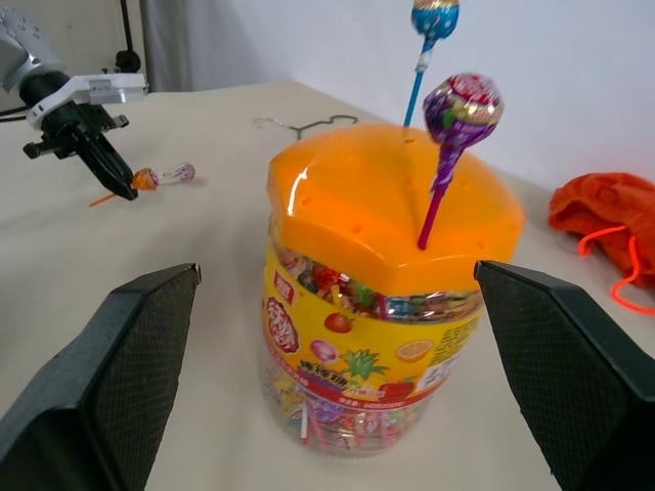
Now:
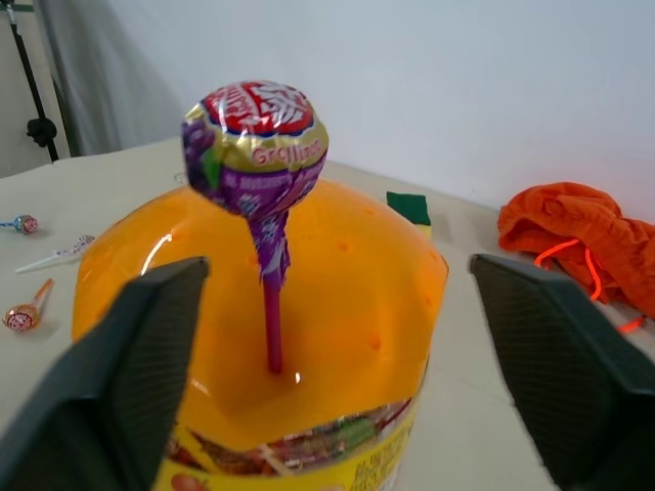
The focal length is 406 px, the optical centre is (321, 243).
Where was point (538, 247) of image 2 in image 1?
[586, 228]
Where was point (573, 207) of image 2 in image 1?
[627, 196]
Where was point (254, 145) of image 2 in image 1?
[475, 109]
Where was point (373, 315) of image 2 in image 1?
[481, 229]
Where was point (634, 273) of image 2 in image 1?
out of view
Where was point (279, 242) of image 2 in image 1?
[454, 166]
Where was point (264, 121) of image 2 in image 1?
[483, 97]
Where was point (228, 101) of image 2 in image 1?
[464, 84]
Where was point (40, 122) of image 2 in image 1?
[128, 54]
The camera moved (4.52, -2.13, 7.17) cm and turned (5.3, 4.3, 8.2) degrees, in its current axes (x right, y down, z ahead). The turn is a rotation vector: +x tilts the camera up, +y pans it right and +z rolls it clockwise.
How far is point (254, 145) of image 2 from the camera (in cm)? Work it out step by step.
In image 1: (475, 109)
Lens distortion: small
With the camera's turn undone = (475, 109) rotated by (-5.3, -4.3, -8.2) degrees = (421, 135)
Parallax in x = 421 - 254 = 167 px
Pixels from centre = 421 - 321 = 100 px
Depth = (focal length * move right - pixels from centre * move ahead) / parallax = (406 * 4.52 - 100 * 7.17) / 167 = (1835.12 - 717) / 167 = 1118.12 / 167 = 6.7 cm
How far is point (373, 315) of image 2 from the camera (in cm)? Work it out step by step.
In image 1: (481, 229)
Lens distortion: small
With the camera's turn undone = (481, 229) rotated by (-5.3, -4.3, -8.2) degrees = (446, 246)
Parallax in x = 446 - 373 = 73 px
Pixels from centre = 446 - 321 = 125 px
Depth = (focal length * move right - pixels from centre * move ahead) / parallax = (406 * 4.52 - 125 * 7.17) / 73 = (1835.12 - 896.25) / 73 = 938.87 / 73 = 12.9 cm
